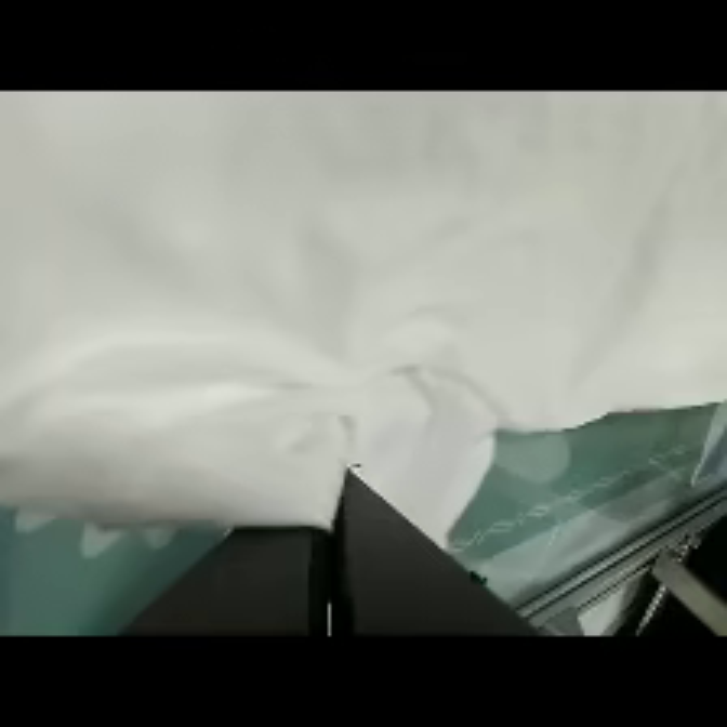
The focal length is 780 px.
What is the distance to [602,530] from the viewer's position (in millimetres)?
466

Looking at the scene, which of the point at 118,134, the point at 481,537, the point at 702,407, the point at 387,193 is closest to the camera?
the point at 118,134

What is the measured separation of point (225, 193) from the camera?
0.174 meters

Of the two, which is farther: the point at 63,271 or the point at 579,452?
the point at 579,452

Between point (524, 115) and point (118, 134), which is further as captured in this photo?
point (524, 115)

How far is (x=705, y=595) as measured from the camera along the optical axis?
21.58 inches

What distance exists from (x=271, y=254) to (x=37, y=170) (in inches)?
2.38

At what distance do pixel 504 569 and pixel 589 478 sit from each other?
0.228 ft

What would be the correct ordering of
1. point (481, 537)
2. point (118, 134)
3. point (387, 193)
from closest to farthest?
1. point (118, 134)
2. point (387, 193)
3. point (481, 537)

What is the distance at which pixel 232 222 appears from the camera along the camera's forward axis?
0.586 feet

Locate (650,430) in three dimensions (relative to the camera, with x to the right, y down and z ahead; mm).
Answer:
(177, 31, 443)

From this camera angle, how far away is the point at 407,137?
0.204 meters

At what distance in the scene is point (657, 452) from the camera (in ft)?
1.543

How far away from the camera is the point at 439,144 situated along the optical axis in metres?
0.213

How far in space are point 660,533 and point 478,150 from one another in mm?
424

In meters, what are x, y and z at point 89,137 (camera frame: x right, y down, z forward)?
(-0.047, -0.045, 0.148)

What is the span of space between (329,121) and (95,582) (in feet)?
0.429

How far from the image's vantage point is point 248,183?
0.583 ft

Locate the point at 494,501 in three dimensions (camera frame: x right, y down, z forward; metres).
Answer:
(0.068, 0.055, 0.340)

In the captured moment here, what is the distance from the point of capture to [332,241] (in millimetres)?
200

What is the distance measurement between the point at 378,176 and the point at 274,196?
0.033 m

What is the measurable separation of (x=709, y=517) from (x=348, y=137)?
55.7 centimetres
